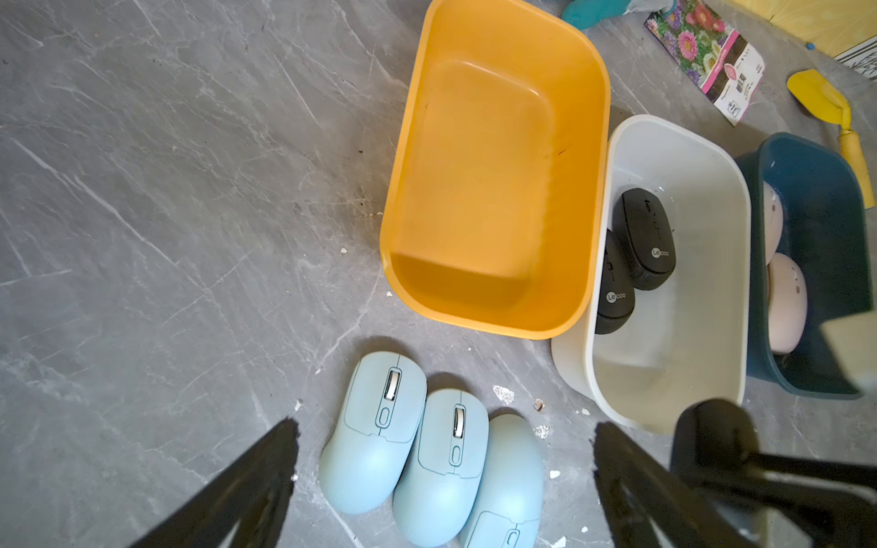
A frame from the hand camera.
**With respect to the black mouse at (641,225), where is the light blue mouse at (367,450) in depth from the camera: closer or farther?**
closer

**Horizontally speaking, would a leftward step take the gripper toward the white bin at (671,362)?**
no

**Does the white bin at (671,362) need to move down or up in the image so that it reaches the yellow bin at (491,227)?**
up

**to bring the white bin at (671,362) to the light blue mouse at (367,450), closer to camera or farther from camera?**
closer

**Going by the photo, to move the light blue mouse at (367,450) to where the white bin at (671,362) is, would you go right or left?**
right

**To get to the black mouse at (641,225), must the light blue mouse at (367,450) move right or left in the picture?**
right

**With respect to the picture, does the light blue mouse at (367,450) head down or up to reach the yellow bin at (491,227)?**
up

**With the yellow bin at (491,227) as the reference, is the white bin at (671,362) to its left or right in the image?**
right

